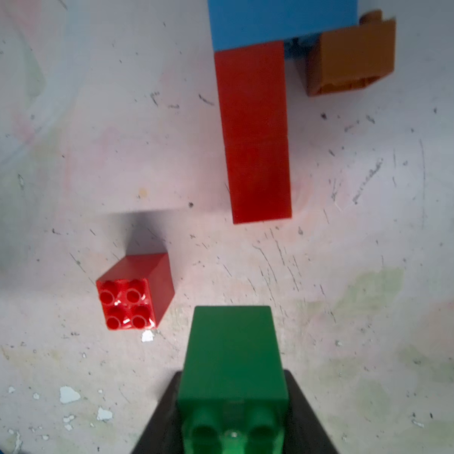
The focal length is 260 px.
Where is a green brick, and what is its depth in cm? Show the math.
Location: (233, 354)
Edges: (181, 380), (285, 380)
Span in the image = 285 - 181 = 104 px
Physical span ≈ 3.1 cm
Distance from the camera = focal length * physical span / span in the image = 260 * 3.1 / 104 = 7.8 cm
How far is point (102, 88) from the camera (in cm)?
15.8
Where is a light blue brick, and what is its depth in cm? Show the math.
Location: (280, 23)
Edges: (210, 25), (350, 25)
Span in the image = 350 - 210 = 140 px
Physical span ≈ 6.3 cm
Distance from the camera = focal length * physical span / span in the image = 260 * 6.3 / 140 = 11.7 cm
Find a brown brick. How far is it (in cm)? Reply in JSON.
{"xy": [352, 55], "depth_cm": 11.6}
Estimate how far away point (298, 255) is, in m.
0.176
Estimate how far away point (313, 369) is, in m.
0.201
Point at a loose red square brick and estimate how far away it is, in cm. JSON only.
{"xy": [135, 291], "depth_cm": 14.8}
